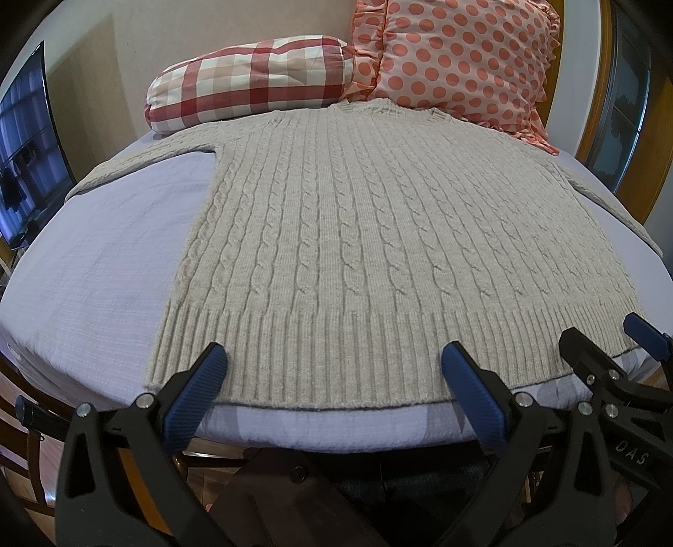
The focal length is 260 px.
> From the point at (350, 153), how far is the point at (228, 161)? Give it in inches.
Roughly 5.3 in in a straight line.
> Which of these two is further from the camera: the point at (136, 308), the point at (173, 240)?
The point at (173, 240), I'd say.
> How far does the point at (249, 88) lie from the point of view of this shot? Give it in inches.
About 14.1 in.
> Need the farther of the point at (350, 153) and the point at (431, 124) from the camera.
The point at (431, 124), by depth.
> Looking at this photo, is the point at (228, 161) farther from the camera than the point at (286, 223)?
yep
> Based on this photo, what's the distance between the point at (286, 223) and the point at (431, 124)? Give it in inches.
About 13.9 in apart.
